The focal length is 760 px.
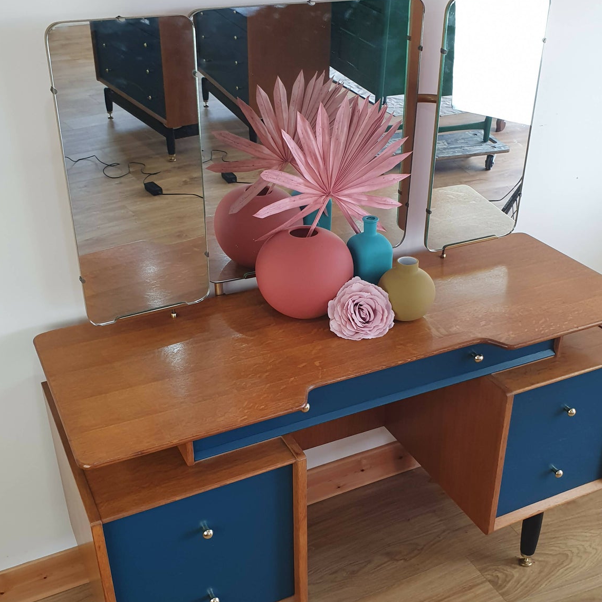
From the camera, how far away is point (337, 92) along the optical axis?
147cm

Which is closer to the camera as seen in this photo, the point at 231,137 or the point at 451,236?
the point at 231,137

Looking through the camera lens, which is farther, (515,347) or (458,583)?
(458,583)

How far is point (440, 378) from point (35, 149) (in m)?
0.84

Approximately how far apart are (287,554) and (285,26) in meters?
0.98

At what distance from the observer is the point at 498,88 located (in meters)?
1.64

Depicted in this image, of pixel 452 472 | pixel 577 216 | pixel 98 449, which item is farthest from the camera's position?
pixel 577 216

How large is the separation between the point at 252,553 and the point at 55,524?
1.96 ft

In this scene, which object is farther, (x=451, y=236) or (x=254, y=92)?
(x=451, y=236)

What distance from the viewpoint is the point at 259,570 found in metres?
1.39

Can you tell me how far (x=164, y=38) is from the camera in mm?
1318

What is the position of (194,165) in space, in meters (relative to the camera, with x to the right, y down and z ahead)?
(-0.19, -0.25, 1.41)

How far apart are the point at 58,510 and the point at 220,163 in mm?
882

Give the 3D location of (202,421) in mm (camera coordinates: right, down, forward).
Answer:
(-155, 190, 1191)

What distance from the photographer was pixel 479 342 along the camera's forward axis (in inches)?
55.2

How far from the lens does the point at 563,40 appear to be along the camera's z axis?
1.74 metres

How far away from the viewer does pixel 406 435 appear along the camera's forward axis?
1.84m

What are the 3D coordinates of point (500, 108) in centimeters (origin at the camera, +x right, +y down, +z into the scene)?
(44, -42, 167)

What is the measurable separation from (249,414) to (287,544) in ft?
1.11

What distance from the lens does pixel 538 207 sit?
1951 millimetres

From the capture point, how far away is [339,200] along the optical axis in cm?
138

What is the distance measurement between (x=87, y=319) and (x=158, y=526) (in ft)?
1.56

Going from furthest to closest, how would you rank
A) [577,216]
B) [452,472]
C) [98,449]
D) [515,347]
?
[577,216]
[452,472]
[515,347]
[98,449]
